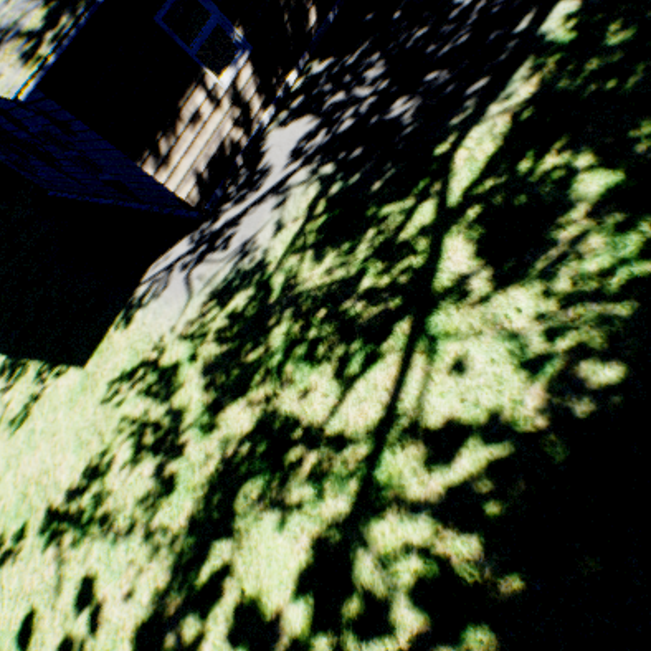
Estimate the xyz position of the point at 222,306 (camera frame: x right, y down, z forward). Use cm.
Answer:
(-155, -32, 819)

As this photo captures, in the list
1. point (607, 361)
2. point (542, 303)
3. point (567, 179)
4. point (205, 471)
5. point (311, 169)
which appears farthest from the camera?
point (311, 169)

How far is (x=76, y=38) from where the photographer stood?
7785 mm

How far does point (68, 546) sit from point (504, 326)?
666 cm

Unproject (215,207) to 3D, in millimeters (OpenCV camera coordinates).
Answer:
(-2028, -2245, 9894)

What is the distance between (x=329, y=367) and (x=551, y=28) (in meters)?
5.20

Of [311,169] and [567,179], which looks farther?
[311,169]

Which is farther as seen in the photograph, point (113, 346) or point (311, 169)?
point (113, 346)

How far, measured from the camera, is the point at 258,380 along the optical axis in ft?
22.6

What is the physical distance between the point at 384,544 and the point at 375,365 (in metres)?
1.76

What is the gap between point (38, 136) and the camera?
10.5m

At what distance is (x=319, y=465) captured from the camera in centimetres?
567

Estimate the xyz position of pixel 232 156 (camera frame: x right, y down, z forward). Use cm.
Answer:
(-173, -321, 982)

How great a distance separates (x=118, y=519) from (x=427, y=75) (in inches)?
299

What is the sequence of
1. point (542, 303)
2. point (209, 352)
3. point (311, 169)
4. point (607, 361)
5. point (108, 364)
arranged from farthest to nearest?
point (108, 364)
point (311, 169)
point (209, 352)
point (542, 303)
point (607, 361)

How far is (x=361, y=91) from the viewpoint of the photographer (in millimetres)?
8582

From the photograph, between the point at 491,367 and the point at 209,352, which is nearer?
the point at 491,367

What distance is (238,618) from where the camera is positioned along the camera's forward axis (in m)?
5.48

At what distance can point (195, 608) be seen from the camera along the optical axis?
5.88m

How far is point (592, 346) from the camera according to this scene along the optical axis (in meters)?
4.37

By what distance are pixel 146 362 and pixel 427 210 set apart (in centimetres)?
521

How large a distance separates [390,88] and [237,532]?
6641mm

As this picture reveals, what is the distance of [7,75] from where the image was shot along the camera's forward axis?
6644 millimetres
